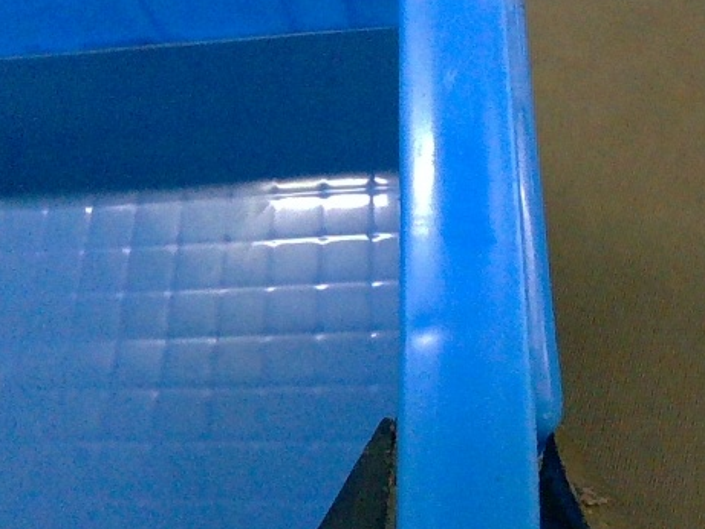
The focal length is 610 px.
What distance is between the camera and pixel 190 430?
23.7 centimetres

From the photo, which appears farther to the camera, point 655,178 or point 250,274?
point 655,178

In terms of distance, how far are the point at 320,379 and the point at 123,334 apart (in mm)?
86

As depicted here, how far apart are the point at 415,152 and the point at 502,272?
20 millimetres

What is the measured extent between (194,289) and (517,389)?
20.7 centimetres

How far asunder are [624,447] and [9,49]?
324 mm

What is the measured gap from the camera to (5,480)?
9.67 inches

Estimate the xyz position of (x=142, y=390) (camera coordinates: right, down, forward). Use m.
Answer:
(-0.082, 0.050, 0.247)

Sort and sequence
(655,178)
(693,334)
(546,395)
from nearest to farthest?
1. (546,395)
2. (693,334)
3. (655,178)

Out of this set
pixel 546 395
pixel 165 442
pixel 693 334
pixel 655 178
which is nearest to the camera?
pixel 546 395

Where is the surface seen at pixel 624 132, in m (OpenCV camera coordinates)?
(0.163, -0.080, 0.358)

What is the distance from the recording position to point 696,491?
0.829 ft

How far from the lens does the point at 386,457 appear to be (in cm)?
7.4

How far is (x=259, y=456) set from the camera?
228 mm

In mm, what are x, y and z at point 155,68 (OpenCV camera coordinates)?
(-83, -83, 269)

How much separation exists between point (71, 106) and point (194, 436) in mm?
154

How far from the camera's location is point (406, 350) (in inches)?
2.80

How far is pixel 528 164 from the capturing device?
79mm

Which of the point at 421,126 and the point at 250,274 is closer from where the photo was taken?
the point at 421,126

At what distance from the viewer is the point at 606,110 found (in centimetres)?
37.2

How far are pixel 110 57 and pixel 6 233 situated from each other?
9.1cm

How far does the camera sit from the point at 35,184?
28.8 cm

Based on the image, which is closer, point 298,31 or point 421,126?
point 421,126
